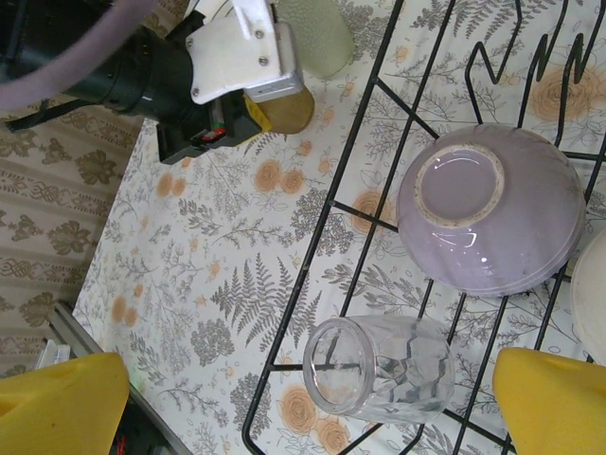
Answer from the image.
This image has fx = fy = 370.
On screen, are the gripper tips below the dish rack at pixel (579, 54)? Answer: yes
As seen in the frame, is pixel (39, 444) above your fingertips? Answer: no
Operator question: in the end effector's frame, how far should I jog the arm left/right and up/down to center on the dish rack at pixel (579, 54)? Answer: 202mm to the right / 73mm up
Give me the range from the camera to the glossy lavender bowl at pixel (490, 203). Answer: 196mm
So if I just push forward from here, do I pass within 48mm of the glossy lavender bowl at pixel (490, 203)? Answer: no
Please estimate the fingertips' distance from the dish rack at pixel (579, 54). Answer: 312mm
